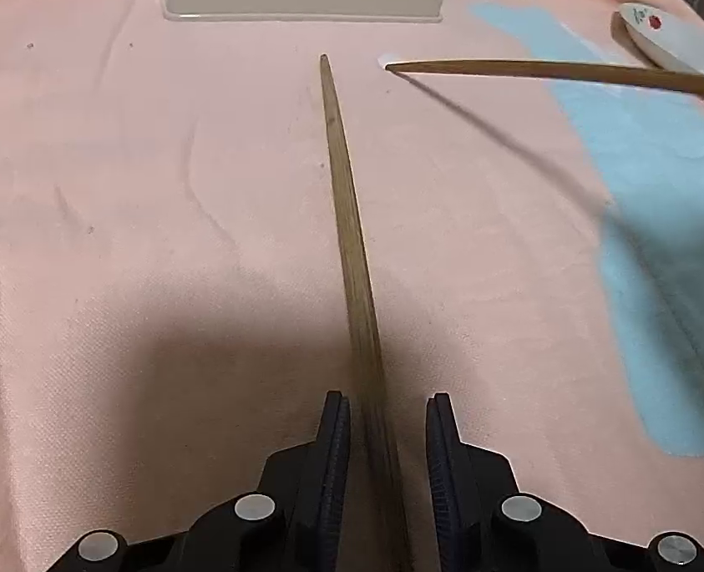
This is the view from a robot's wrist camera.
Query: Which would the camera see as farther away: the spot at column 339, row 124 or the spot at column 179, row 316?
[1] the spot at column 179, row 316
[2] the spot at column 339, row 124
Result: [2] the spot at column 339, row 124
Query: How far does the camera sit from the spot at column 45, row 39?
[1] 64 cm
[2] 38 cm
[3] 14 cm
[4] 23 cm
Result: [4] 23 cm
Query: Looking at this photo, what's the depth of the spot at column 477, row 22?
[1] 35 cm
[2] 74 cm
Result: [1] 35 cm
Query: Could you estimate how far the spot at column 671, row 487 is from the camera?
[1] 27 cm
[2] 56 cm
[3] 117 cm
[4] 13 cm
Result: [4] 13 cm
Query: Which is the more distant of the spot at column 676, row 541 and the spot at column 229, row 137?
[1] the spot at column 676, row 541
[2] the spot at column 229, row 137
Result: [2] the spot at column 229, row 137
